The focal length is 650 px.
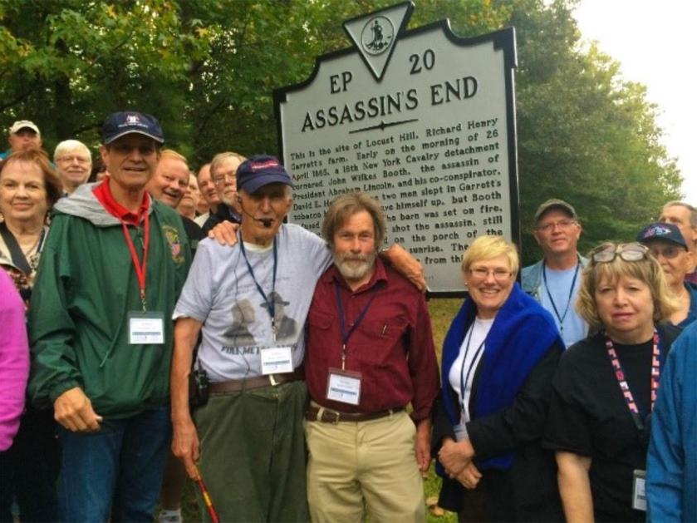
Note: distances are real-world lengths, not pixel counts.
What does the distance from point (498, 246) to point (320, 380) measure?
3.57ft

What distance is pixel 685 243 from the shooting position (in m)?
3.96

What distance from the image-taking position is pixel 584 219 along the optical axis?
24.3 metres

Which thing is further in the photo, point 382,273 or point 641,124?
point 641,124

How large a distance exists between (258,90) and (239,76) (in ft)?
1.30

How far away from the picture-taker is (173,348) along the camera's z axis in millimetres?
3181

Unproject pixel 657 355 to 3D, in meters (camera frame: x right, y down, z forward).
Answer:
(1.27, 0.39, 2.68)

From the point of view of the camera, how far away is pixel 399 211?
4.22 metres

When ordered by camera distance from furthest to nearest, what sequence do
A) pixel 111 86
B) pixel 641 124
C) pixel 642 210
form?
pixel 641 124 > pixel 642 210 > pixel 111 86

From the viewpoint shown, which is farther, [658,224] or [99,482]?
[658,224]

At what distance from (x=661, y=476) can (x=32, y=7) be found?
30.1ft

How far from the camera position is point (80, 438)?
3.00m

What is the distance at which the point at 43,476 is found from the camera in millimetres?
3505

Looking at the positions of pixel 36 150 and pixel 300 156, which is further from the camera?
pixel 300 156

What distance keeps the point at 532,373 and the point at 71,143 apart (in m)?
4.16

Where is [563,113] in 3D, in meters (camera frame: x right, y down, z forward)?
(7.19, -4.94, 21.79)

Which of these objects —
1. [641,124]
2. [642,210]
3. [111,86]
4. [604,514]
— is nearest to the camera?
[604,514]

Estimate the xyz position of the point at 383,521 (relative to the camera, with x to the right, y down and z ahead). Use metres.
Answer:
(0.17, 1.27, 3.19)

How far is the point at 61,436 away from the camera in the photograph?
10.0 ft

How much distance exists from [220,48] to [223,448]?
9.38 m

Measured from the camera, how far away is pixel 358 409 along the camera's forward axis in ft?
10.3

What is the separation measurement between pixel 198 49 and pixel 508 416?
271 inches

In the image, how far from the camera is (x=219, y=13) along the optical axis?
10132mm
